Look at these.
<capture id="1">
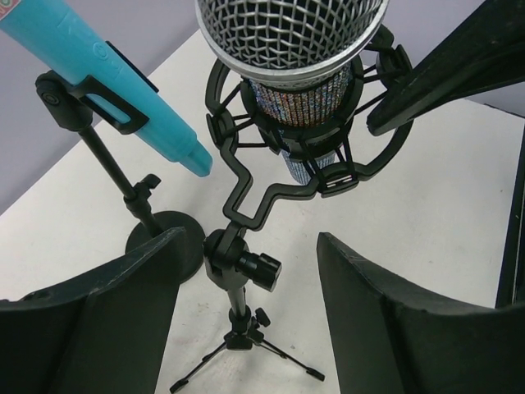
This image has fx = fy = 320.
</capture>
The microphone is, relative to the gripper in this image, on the left.
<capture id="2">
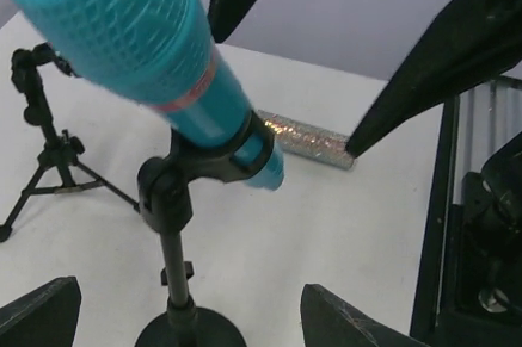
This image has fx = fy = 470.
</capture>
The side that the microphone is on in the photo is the left.
